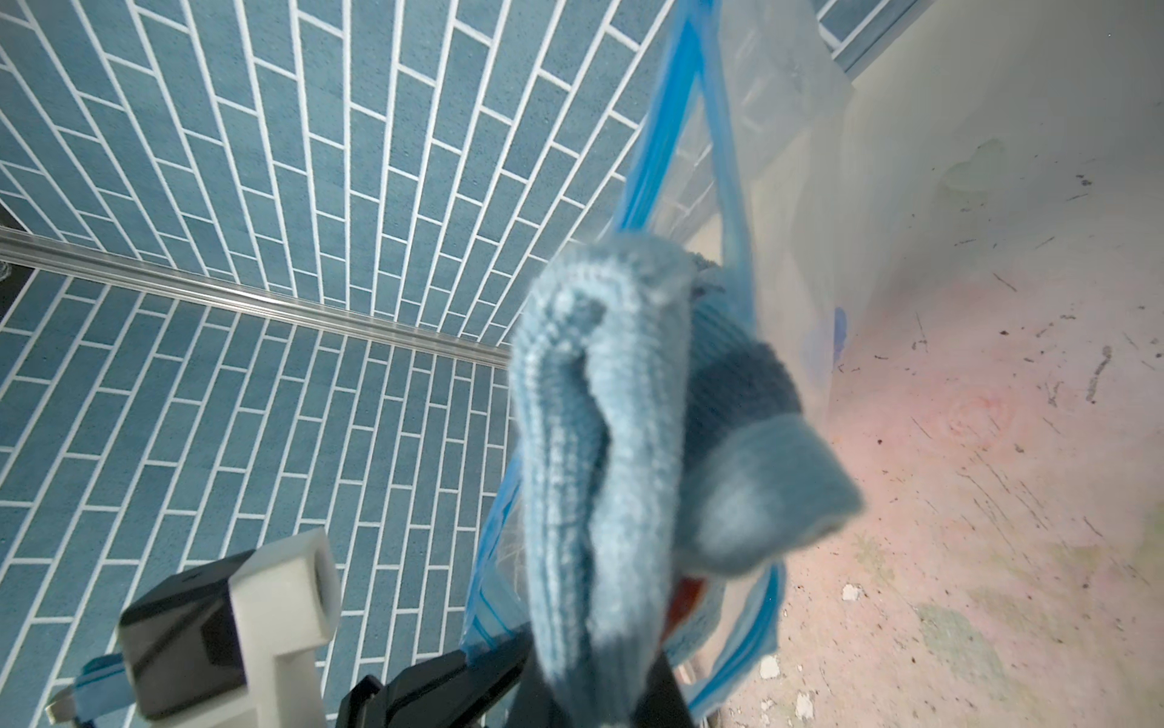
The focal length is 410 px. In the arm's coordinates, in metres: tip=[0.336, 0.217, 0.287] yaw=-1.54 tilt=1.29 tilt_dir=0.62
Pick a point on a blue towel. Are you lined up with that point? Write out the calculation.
Blue towel: at (598, 441)
Going straight down, the gripper lands at: (1074, 608)
Error right in the picture ≈ 0.039 m (measured parallel to the ground, though from here the point appears left of the landing spot)
Error up in the picture ≈ 0.024 m
Picture right, in the arm's axes = (cos(yaw), sin(yaw)) = (cos(-1.54), sin(-1.54)) = (0.031, -1.000)
Picture up, in the arm's axes = (-sin(yaw), cos(yaw)) = (1.000, 0.031)
Move = error right * picture right + error up * picture up = 0.039 * (0.031, -1.000) + 0.024 * (1.000, 0.031) = (0.025, -0.038) m
Goal = tip + move = (0.336, 0.217) + (0.025, -0.038) = (0.361, 0.179) m
Length of the move = sqrt(0.025^2 + (-0.038)^2) = 0.045 m
Lined up (within 0.02 m)? 0.045 >= 0.02, so no
